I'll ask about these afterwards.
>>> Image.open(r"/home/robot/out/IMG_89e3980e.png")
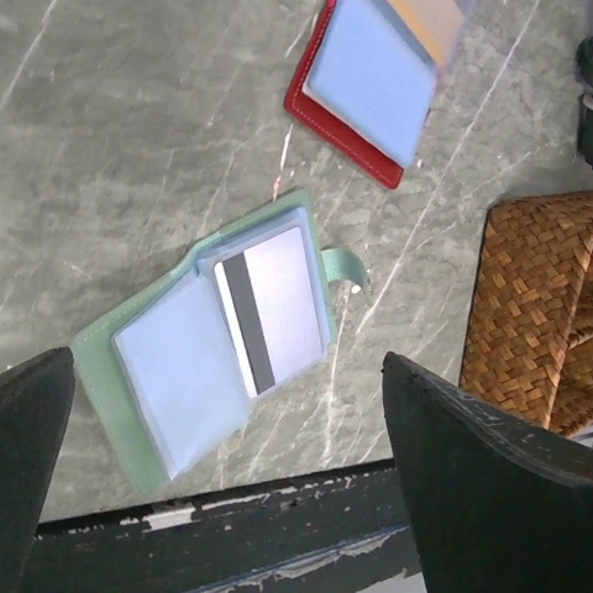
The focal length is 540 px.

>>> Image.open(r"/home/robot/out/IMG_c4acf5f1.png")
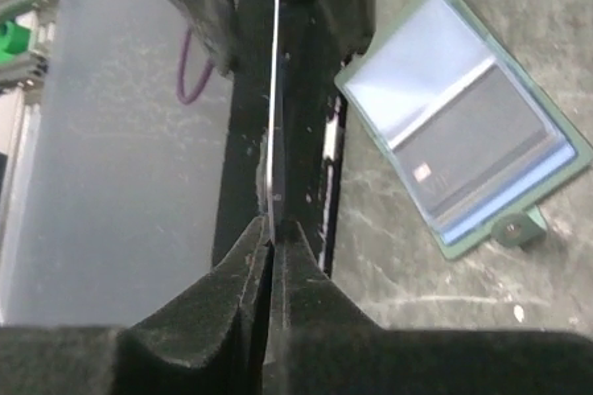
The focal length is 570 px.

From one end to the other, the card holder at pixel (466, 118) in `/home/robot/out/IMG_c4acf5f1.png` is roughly 0.148 m.
